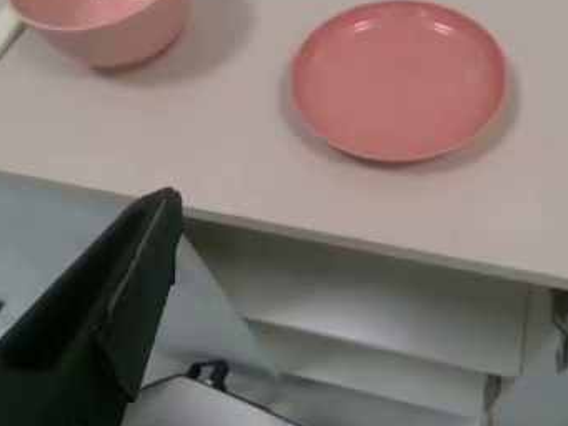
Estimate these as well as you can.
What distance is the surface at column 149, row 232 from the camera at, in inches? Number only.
4.1
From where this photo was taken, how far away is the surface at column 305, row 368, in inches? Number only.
41.1
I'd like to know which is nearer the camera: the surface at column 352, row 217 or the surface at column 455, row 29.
surface at column 352, row 217
